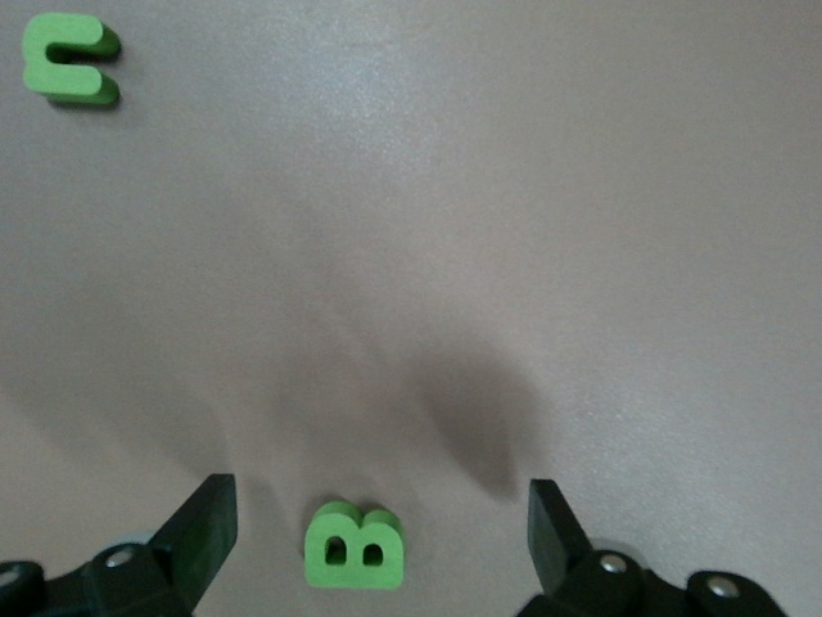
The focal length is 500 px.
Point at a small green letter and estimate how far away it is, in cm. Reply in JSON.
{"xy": [355, 552], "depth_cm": 15.6}
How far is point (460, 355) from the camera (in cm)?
15.8
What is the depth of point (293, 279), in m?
0.157
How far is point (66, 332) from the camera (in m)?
0.160
